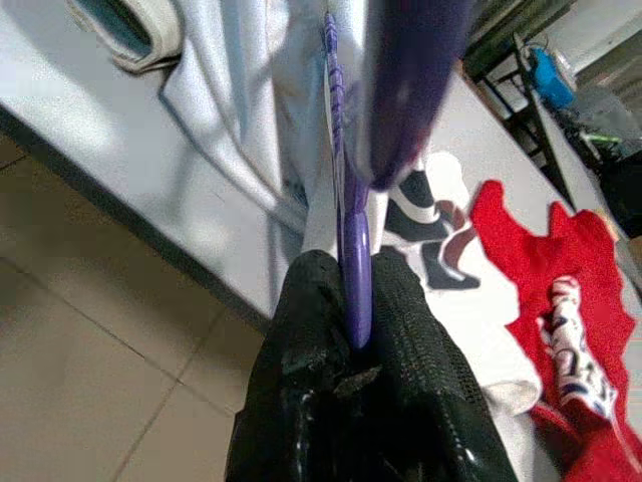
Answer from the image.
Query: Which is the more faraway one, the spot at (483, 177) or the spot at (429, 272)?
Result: the spot at (483, 177)
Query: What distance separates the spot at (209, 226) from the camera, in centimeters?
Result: 17.5 cm
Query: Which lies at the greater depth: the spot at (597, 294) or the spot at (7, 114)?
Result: the spot at (597, 294)
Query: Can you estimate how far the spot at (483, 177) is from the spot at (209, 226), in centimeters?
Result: 37.2 cm
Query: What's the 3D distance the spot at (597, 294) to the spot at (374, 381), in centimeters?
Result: 51.7 cm
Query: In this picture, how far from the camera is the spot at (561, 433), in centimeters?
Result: 27.4 cm
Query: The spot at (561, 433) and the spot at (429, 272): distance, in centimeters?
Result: 15.3 cm
